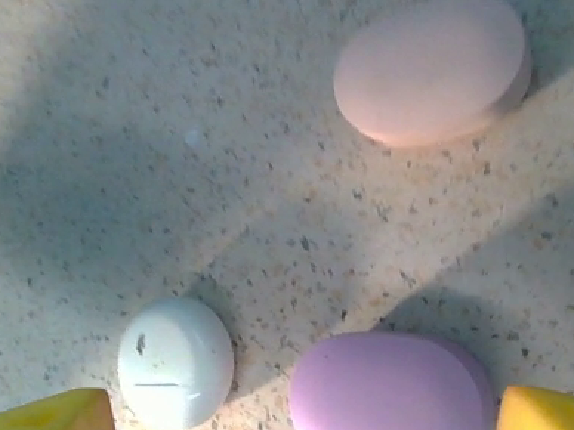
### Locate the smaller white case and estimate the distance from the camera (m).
(176, 362), 0.207 metres

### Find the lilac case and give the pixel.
(392, 405)

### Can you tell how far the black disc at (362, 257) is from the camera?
There isn't a black disc in this view.

